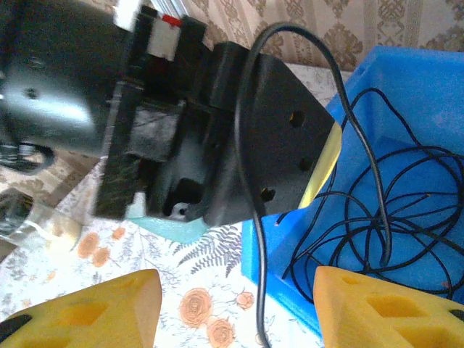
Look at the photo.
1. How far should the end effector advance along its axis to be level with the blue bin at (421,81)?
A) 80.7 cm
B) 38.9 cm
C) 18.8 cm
C)
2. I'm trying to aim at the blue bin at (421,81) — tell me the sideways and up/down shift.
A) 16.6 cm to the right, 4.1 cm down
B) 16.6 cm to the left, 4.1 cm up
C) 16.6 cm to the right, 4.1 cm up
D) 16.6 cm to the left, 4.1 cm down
C)
